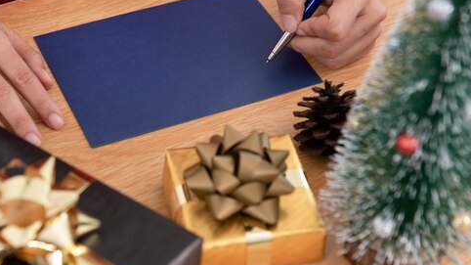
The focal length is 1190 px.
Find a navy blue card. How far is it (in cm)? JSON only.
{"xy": [170, 64], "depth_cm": 83.6}
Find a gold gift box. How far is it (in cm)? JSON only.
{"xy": [238, 231], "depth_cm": 68.6}
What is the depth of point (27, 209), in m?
0.65
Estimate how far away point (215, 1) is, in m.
0.89
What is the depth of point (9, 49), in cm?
81.9
